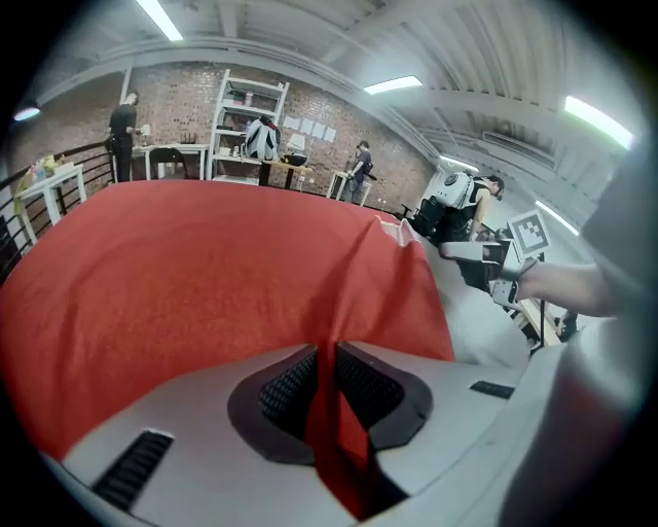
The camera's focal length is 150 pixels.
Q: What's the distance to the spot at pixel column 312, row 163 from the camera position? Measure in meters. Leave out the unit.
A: 3.13
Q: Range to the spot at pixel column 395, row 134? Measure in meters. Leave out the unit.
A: 3.31
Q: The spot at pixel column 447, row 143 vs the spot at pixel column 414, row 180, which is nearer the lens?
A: spot at pixel column 447, row 143
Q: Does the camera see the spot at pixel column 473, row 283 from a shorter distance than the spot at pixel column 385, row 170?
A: yes
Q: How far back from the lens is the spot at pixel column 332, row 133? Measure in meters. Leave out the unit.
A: 2.84
